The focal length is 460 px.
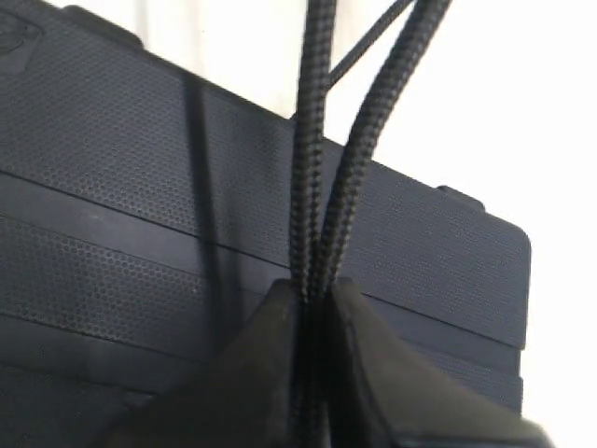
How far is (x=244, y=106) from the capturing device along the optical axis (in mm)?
175

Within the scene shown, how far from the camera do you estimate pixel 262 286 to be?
0.522 feet

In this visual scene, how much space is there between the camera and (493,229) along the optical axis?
220 millimetres

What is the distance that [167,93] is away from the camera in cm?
16.3

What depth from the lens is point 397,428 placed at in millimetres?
54

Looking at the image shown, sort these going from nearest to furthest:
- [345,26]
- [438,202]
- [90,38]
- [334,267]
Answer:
[334,267]
[90,38]
[438,202]
[345,26]

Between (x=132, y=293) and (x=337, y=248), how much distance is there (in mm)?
70

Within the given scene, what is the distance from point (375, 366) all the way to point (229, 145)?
11.2 cm

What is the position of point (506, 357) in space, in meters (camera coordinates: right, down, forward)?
(0.092, 0.067, 0.205)

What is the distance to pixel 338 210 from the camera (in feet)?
0.344

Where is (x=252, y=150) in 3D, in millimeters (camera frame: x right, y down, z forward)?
(-17, -21, 172)

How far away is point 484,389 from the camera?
0.195 m

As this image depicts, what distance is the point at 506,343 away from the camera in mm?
207

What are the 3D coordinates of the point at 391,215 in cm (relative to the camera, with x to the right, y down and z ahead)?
(4.0, 0.4, 19.6)

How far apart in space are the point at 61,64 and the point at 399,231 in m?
0.140

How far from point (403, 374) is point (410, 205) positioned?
13.7 cm

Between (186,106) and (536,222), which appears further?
(536,222)

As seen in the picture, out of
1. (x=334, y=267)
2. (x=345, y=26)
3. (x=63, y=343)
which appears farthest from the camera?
(x=345, y=26)

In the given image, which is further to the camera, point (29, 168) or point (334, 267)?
point (29, 168)

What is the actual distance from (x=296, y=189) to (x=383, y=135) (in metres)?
0.191

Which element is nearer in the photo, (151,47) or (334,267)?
(334,267)

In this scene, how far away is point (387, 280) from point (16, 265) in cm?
12.9

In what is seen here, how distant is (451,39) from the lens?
1.096 feet
